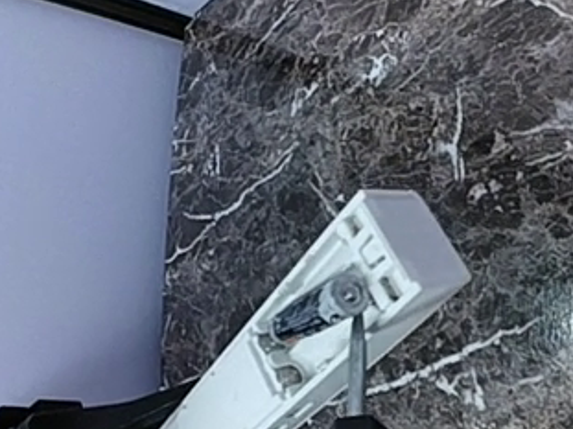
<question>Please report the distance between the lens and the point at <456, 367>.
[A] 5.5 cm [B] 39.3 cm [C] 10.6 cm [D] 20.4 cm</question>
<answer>B</answer>
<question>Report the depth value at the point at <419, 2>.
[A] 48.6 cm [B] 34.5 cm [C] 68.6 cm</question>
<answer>A</answer>
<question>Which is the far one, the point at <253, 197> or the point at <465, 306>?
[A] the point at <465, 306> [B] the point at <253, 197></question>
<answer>B</answer>
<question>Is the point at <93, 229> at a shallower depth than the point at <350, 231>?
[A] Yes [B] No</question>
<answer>B</answer>
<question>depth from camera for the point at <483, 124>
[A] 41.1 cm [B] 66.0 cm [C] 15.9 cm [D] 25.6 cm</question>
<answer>A</answer>
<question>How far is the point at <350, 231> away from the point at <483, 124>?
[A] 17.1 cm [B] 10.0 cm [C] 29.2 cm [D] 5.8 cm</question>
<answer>C</answer>
